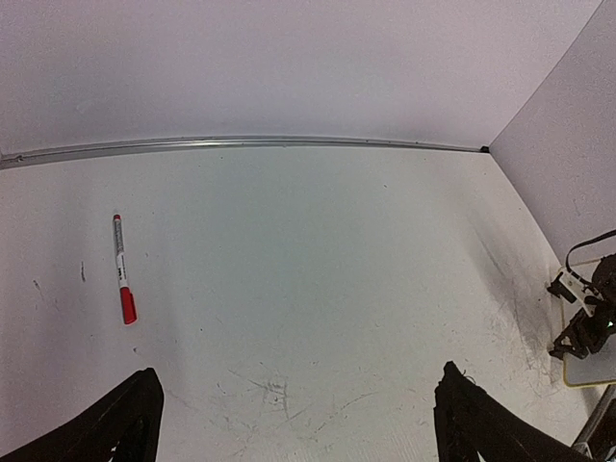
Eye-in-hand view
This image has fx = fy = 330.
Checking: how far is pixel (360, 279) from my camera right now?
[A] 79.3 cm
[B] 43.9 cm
B
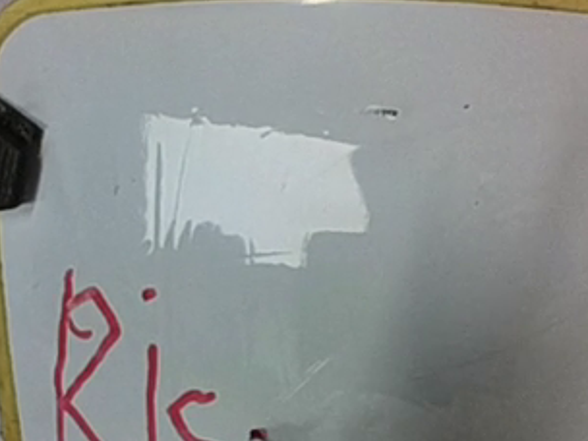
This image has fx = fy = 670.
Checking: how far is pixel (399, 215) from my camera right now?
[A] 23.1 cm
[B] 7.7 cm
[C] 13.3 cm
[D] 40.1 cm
C
